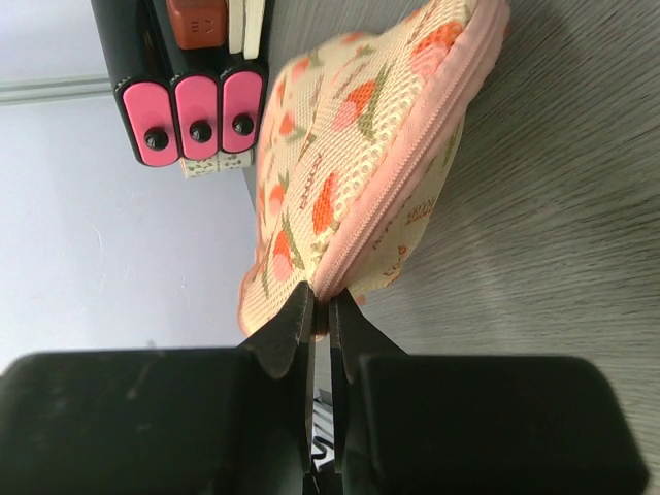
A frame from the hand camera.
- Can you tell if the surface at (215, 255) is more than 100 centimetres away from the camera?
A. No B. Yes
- A
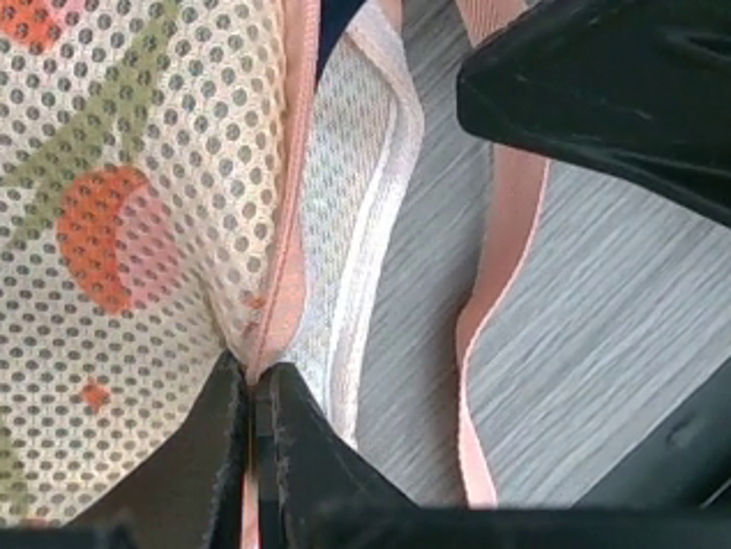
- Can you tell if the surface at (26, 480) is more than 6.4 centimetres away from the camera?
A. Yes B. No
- A
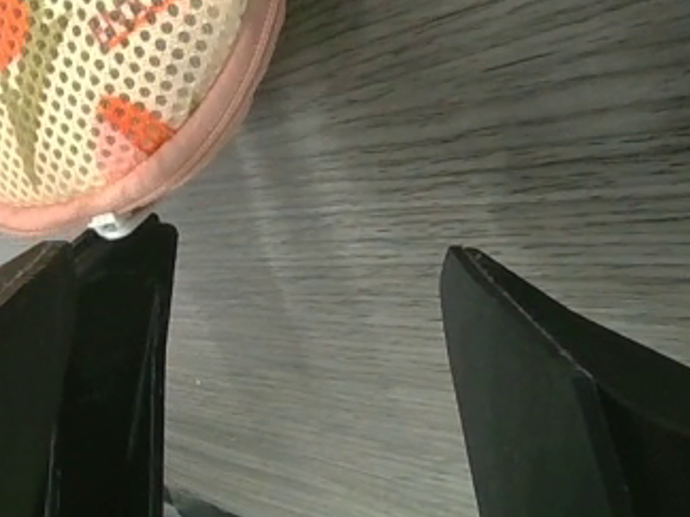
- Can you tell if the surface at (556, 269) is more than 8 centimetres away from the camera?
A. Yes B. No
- A
